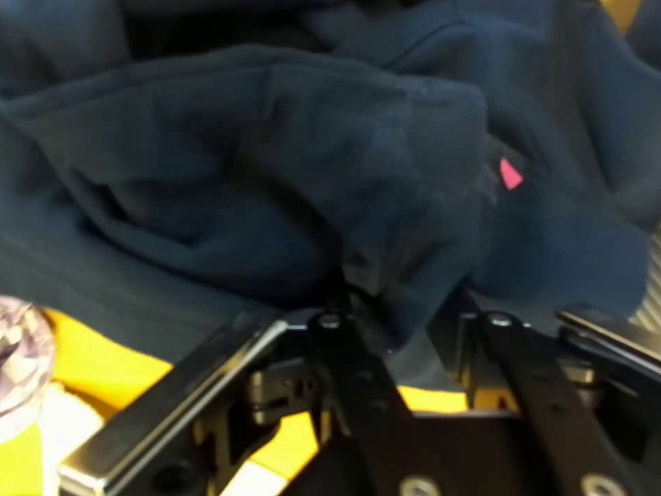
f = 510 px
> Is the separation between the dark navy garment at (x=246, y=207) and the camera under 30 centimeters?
Yes.
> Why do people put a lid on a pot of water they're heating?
The lid traps heat, so the water boils sooner.
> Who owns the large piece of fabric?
I can't tell from the photo who owns it.
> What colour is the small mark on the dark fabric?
Bright pink
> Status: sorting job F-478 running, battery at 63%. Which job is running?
Sorting job F-478
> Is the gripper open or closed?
Partly open
